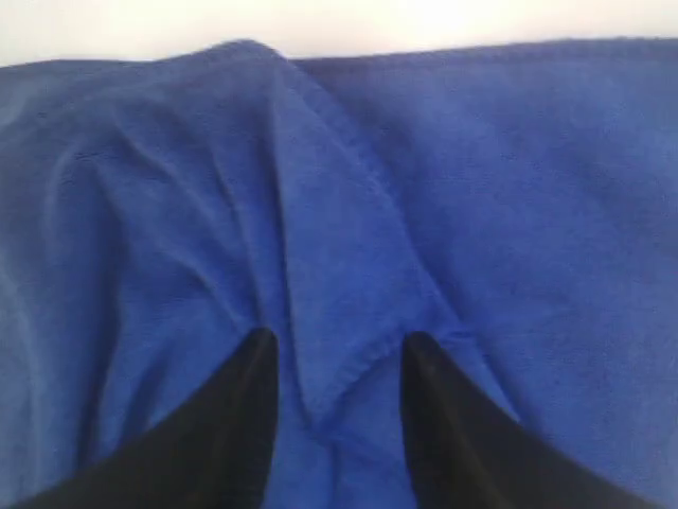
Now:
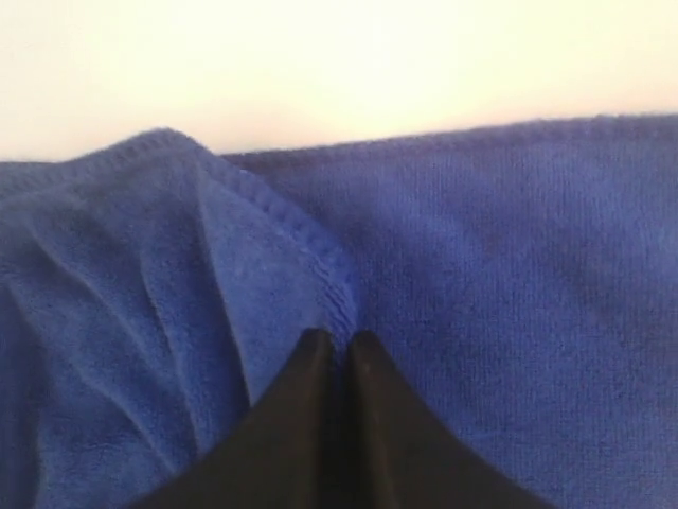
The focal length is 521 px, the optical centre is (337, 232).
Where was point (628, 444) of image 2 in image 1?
[625, 310]
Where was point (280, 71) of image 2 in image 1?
out of view
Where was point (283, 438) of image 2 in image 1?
on the gripper
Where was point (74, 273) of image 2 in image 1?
[156, 159]
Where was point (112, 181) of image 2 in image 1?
[189, 80]
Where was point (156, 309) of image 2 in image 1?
[230, 192]
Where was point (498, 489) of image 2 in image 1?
on the gripper
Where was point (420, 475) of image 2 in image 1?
on the gripper
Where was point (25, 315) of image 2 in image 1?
[112, 195]
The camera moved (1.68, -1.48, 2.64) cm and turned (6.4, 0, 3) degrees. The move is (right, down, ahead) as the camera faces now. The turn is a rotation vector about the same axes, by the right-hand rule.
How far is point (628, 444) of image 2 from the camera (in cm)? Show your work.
In image 1: (625, 310)
Lens distortion: small
Corrected for the turn = (625, 310) rotated by (-6.4, 0, -3) degrees = (637, 355)
Parallax in y = 355 - 444 = -89 px
Pixels from centre = 355 - 232 = 123 px
Depth = (focal length × move down - pixels from centre × move ahead) / parallax = (521 × (-1.48) - 123 × 2.64) / (-89) = (-771.08 - 324.72) / (-89) = -1095.8 / (-89) = 12.3 cm
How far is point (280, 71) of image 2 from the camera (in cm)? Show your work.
In image 1: out of view, so can't triangulate
Depth ≈ 16.5 cm
